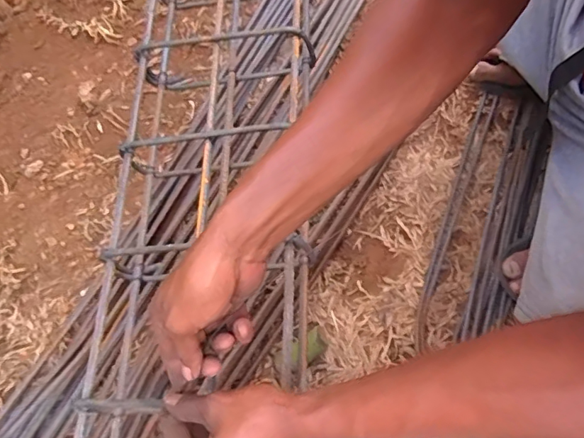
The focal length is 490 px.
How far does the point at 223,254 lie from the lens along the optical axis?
1.222ft

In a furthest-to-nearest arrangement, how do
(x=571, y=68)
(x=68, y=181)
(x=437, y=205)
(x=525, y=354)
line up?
1. (x=68, y=181)
2. (x=437, y=205)
3. (x=571, y=68)
4. (x=525, y=354)

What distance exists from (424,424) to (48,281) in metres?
0.69

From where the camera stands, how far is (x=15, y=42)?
38.70 inches

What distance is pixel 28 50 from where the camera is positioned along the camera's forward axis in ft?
3.20

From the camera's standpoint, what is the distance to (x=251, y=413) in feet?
1.29

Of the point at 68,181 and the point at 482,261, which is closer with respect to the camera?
the point at 482,261

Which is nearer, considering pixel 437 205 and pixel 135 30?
pixel 437 205

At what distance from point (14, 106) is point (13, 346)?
421mm

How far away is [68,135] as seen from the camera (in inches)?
36.29

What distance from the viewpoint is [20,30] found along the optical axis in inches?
39.01

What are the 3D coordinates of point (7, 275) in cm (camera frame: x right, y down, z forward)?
(-43.5, 8.9, 81.5)

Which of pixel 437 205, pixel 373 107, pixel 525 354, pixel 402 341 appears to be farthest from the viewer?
pixel 437 205

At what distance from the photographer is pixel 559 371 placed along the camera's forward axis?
26.7cm

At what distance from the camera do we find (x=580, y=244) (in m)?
0.40

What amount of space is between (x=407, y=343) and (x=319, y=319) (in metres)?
0.14

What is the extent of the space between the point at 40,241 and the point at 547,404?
79.5 cm

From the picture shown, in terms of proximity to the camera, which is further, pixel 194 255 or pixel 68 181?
pixel 68 181

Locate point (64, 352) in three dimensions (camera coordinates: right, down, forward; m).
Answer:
(-0.332, 0.201, 0.769)

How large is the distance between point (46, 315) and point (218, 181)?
0.40 metres

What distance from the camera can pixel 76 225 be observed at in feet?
2.83

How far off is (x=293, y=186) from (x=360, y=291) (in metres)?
0.42

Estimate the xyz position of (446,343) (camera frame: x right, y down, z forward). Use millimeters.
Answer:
(226, 181, 687)
